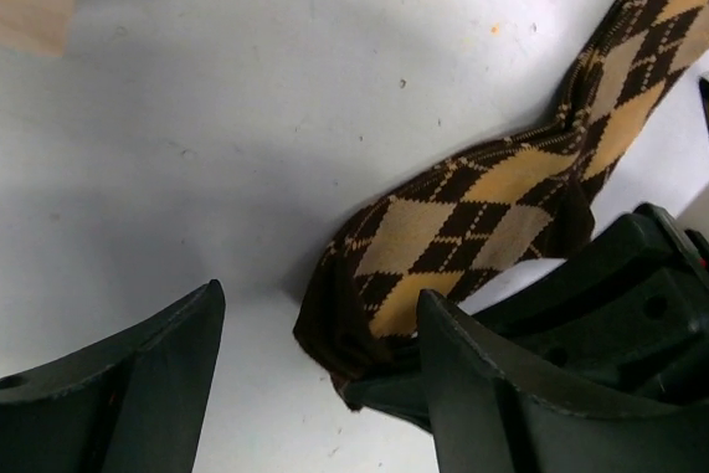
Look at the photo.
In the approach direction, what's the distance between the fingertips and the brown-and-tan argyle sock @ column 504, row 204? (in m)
approximately 0.063 metres
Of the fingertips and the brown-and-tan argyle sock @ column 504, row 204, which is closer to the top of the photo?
the brown-and-tan argyle sock @ column 504, row 204
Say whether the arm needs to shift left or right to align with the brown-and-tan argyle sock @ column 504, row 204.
right
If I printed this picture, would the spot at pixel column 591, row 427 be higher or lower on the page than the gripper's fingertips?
lower
